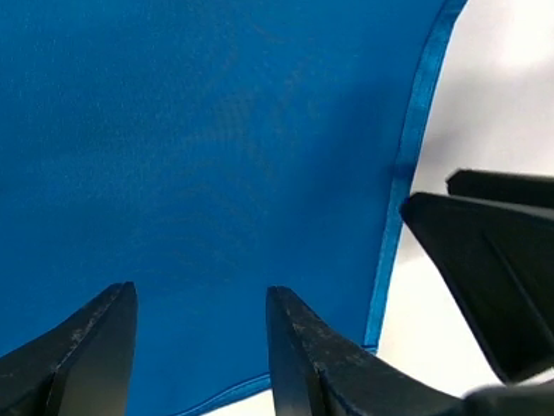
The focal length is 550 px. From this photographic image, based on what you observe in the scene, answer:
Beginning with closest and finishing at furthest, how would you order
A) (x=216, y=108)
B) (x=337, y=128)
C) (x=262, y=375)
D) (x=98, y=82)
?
(x=98, y=82) → (x=216, y=108) → (x=337, y=128) → (x=262, y=375)

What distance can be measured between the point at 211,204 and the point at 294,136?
42mm

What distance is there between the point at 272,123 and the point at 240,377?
0.131 meters

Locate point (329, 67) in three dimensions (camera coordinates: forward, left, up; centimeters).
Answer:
(21.4, -1.9, 5.3)

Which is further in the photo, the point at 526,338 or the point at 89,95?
the point at 526,338

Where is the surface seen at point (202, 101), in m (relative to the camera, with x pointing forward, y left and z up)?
(0.189, 0.026, 0.036)

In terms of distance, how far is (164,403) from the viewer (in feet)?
0.818

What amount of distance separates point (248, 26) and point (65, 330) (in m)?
0.120

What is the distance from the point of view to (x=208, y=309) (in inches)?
9.31

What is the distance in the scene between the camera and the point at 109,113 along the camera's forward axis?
0.171m

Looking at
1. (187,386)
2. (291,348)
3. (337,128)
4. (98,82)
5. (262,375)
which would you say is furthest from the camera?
(262,375)

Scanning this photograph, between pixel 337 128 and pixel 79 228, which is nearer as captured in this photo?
pixel 79 228

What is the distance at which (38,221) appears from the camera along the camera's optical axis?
0.174 meters

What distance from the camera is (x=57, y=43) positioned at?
0.153 metres

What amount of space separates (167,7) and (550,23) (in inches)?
7.82

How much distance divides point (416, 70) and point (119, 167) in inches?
5.20

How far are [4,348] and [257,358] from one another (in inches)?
7.52

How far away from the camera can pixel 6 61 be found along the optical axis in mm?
147

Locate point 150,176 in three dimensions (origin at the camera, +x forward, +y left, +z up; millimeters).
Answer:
(190, 44, 11)

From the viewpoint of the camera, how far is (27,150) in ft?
0.530

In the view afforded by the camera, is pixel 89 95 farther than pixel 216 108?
No

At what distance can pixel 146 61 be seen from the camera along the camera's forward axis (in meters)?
0.171

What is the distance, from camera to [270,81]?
0.201 m
